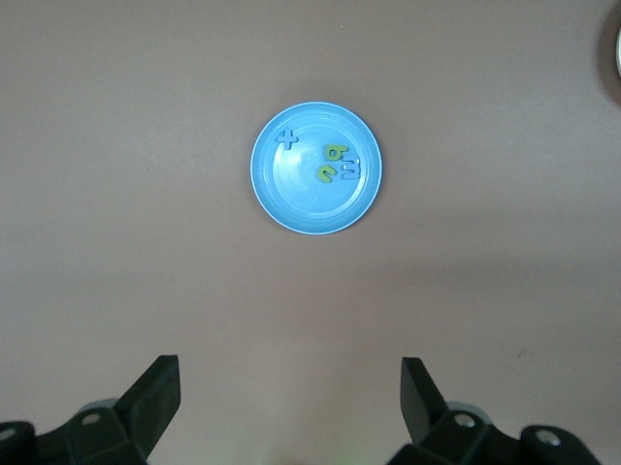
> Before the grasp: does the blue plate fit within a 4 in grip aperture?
No
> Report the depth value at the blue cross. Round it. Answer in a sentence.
From where the picture was taken, the blue cross is about 23 in away.
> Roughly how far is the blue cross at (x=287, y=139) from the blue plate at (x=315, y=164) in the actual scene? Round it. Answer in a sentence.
The 3D distance between the blue cross at (x=287, y=139) and the blue plate at (x=315, y=164) comes to 2 in.
